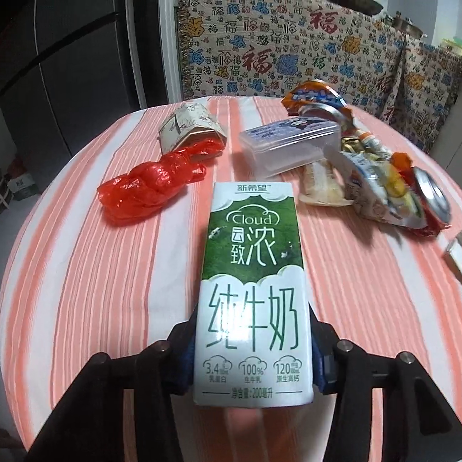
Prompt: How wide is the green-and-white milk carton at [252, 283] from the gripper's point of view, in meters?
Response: roughly 0.05m

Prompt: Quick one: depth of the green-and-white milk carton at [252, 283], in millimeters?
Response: roughly 95mm

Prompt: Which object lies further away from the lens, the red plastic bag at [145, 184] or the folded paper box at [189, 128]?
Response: the folded paper box

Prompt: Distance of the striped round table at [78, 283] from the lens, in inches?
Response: roughly 5in

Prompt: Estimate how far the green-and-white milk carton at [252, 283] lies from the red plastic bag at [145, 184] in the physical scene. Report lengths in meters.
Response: roughly 0.13m

